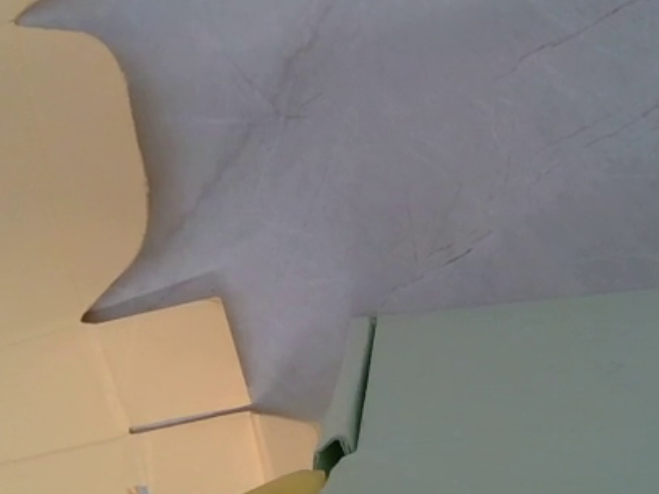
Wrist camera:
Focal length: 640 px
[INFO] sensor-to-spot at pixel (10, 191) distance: 8 in
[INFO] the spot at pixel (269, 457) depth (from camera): 8 in
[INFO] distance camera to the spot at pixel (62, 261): 8 in
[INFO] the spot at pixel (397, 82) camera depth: 8 in
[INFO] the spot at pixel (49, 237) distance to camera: 8 in
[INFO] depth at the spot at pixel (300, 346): 8 in
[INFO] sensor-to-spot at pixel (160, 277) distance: 8 in
